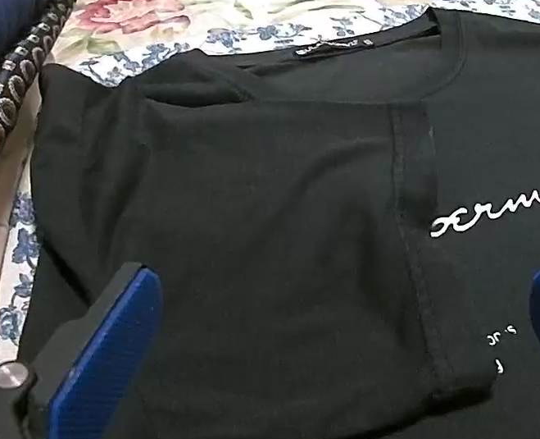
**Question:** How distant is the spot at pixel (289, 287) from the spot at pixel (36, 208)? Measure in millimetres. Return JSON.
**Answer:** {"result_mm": 122}

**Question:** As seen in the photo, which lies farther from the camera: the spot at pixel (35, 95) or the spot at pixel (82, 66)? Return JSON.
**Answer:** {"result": "spot at pixel (82, 66)"}

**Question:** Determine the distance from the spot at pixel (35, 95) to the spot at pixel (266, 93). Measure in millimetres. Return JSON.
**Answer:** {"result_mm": 144}

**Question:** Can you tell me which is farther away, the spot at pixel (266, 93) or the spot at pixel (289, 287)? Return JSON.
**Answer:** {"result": "spot at pixel (266, 93)"}

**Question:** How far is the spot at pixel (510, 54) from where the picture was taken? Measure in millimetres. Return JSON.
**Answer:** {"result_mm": 330}

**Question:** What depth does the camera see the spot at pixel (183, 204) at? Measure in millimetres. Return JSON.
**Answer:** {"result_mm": 235}

